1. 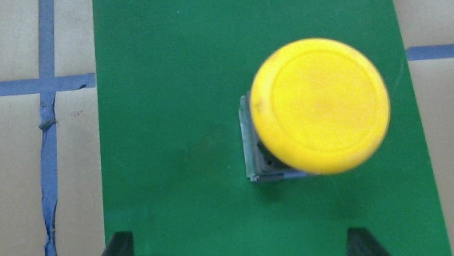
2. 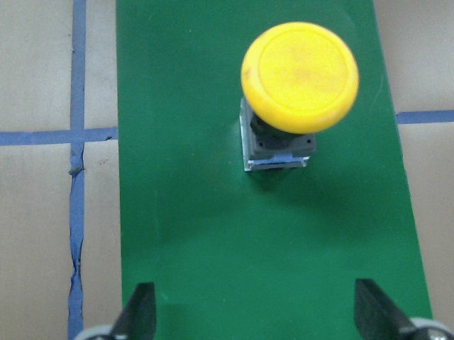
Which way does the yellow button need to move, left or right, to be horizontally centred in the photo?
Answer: left
